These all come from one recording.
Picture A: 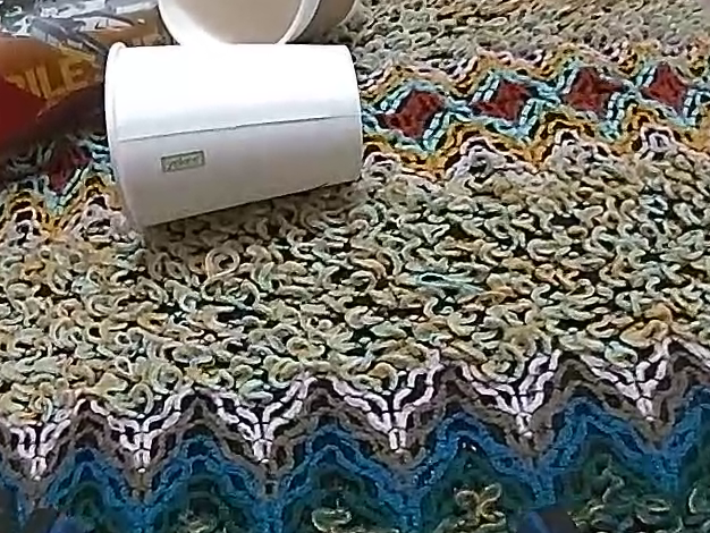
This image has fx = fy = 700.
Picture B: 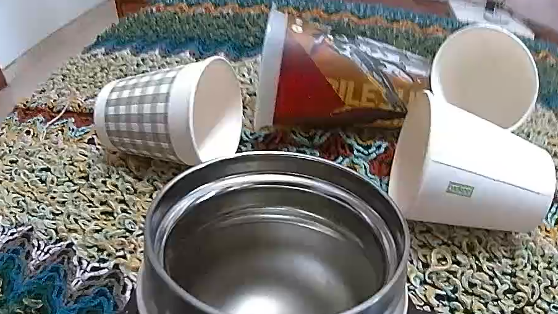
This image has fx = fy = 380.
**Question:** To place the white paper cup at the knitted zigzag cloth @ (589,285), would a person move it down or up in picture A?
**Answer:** down

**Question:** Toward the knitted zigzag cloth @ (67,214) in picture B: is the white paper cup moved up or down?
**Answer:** down

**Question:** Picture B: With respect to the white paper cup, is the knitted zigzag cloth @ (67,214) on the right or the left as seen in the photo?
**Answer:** left

